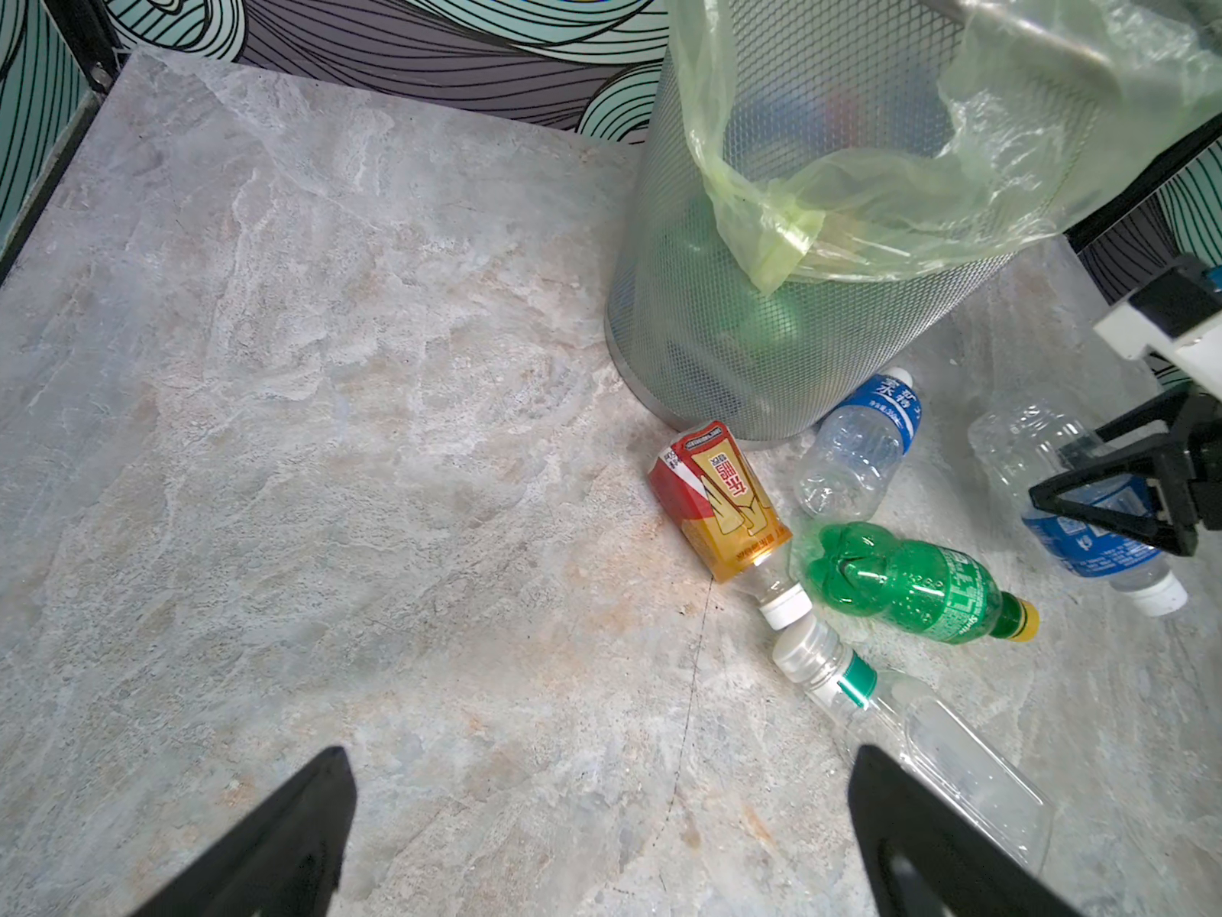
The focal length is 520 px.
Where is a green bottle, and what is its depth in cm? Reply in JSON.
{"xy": [910, 584], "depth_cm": 34.0}
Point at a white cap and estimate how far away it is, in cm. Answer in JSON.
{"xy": [1159, 600], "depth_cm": 37.0}
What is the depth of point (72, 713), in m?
0.254
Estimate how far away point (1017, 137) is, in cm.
18.7
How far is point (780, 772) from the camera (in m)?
0.321
